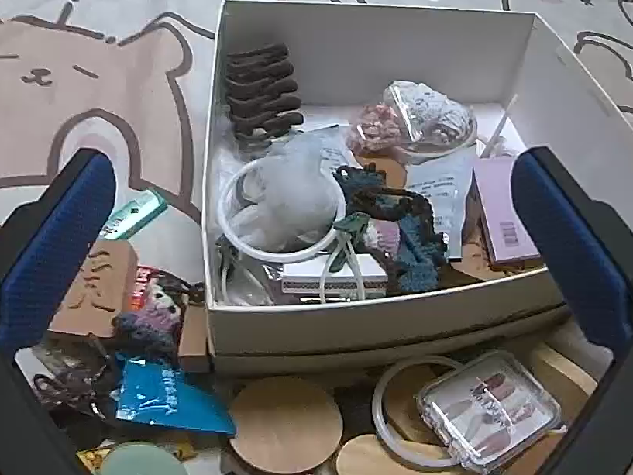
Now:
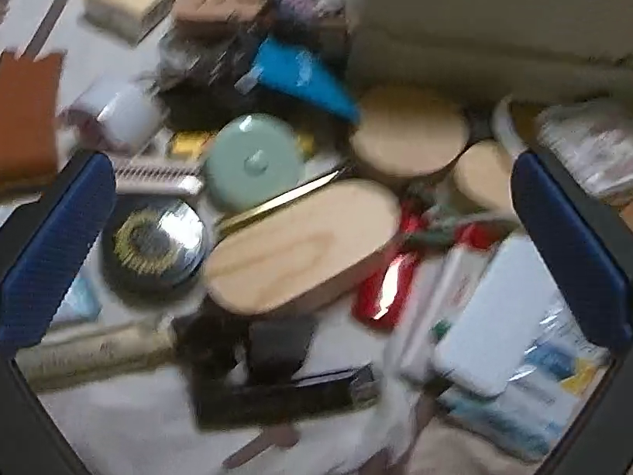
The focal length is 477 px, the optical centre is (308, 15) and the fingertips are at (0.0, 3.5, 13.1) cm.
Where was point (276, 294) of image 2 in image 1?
out of view
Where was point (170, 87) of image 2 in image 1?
[54, 408]
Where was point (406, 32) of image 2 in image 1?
[265, 351]
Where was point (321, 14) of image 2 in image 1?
[178, 331]
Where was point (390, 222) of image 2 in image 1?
out of view
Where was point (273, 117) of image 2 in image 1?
[151, 442]
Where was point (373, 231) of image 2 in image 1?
out of view
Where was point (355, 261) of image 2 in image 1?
out of view
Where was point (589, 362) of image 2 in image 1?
out of view
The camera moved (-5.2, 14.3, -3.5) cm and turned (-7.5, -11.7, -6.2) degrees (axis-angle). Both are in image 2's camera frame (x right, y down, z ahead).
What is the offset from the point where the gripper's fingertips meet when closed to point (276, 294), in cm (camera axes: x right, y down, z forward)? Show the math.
Same point in image 1: out of view, so can't triangulate
Depth ~ 17.2 cm
Right of the camera ~ -1.3 cm
Down from the camera ~ 11.5 cm
Offset = (right, down, depth) - fingertips = (-1.3, 11.5, 17.2) - (0.0, 3.5, 13.1) = (-1.3, 8.0, 4.1) cm
Between the fingers? no
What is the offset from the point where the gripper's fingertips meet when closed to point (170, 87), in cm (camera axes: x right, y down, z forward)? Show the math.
Same point in image 1: (54, 408)
Lens distortion: too large to triangulate
Depth ~ 25.7 cm
Right of the camera ~ -7.7 cm
Down from the camera ~ 4.0 cm
Offset = (right, down, depth) - fingertips = (-7.7, 4.0, 25.7) - (0.0, 3.5, 13.1) = (-7.7, 0.5, 12.6) cm
Between the fingers? no
